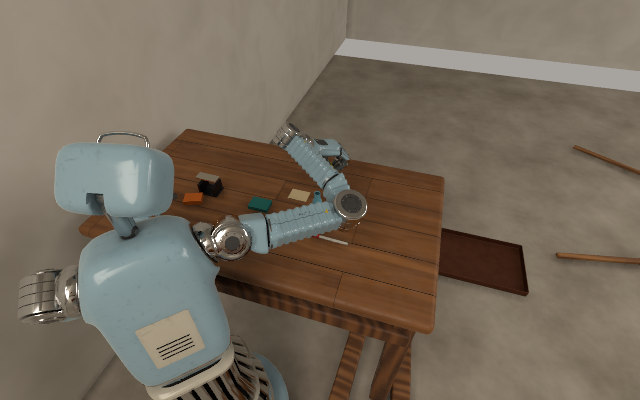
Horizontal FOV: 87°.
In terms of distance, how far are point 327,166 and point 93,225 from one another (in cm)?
89.2

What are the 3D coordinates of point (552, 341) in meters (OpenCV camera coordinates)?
(1.168, 0.711, 1.703)

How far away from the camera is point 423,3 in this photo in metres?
4.233

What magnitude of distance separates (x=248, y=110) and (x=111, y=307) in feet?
6.507

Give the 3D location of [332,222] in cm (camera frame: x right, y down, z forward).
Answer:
(3.2, 5.8, 86.6)

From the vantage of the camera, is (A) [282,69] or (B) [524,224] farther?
(A) [282,69]

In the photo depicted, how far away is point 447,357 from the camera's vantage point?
5.396 ft

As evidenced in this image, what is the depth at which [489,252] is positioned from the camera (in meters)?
2.094

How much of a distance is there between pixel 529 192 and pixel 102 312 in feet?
8.880

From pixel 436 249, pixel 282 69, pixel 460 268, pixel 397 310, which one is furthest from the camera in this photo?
pixel 282 69

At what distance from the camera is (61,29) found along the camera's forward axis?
3.587ft

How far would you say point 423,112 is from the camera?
3.324 m

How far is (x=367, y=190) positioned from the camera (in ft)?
4.430

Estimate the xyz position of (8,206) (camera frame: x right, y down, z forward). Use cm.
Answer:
(-96.8, 2.0, 105.3)

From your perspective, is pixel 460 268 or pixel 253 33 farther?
pixel 253 33

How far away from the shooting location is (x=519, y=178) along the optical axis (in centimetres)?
261.0

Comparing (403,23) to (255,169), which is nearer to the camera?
(255,169)

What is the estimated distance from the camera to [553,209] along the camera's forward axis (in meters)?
2.371

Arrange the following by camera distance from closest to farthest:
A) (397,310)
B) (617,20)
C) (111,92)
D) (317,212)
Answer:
(317,212) → (397,310) → (111,92) → (617,20)

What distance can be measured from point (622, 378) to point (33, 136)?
8.500ft

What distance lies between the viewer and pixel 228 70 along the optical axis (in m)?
2.079

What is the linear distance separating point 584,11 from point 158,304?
5.119 m

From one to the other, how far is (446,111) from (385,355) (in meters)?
2.781
